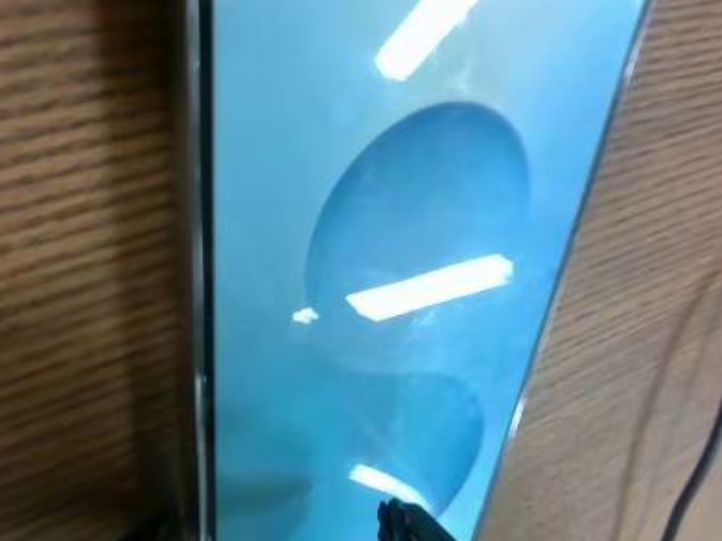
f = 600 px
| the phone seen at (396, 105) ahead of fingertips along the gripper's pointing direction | 8 mm |
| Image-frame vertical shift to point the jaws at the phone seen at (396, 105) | up |
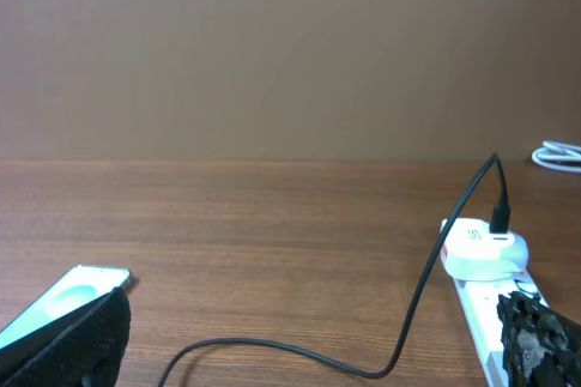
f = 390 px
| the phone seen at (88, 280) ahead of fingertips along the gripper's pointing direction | 221 mm |
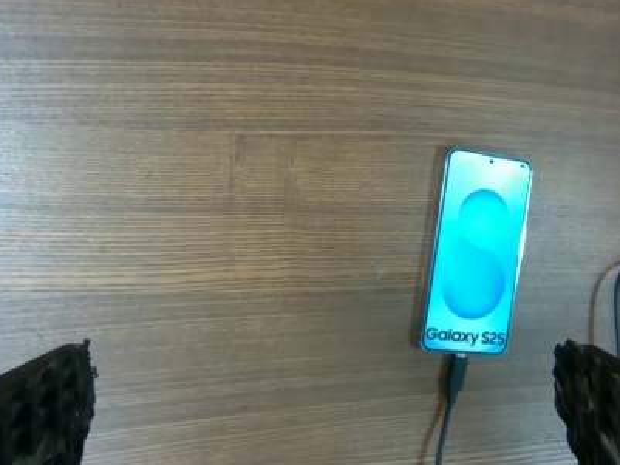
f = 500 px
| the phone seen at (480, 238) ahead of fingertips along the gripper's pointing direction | 241 mm |
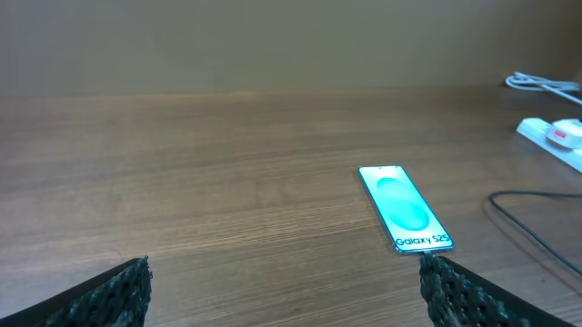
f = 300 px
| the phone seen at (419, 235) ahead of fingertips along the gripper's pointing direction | 195 mm |
